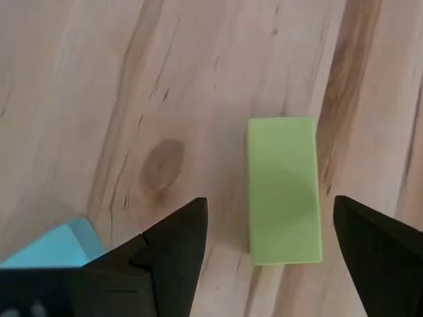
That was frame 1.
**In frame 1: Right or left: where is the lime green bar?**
Right

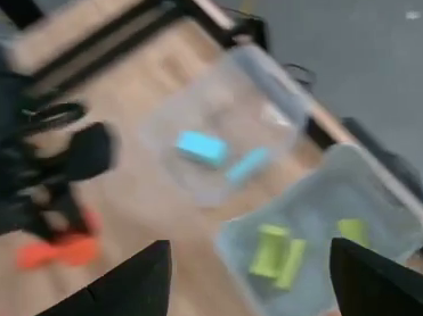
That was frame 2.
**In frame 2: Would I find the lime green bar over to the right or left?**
Right

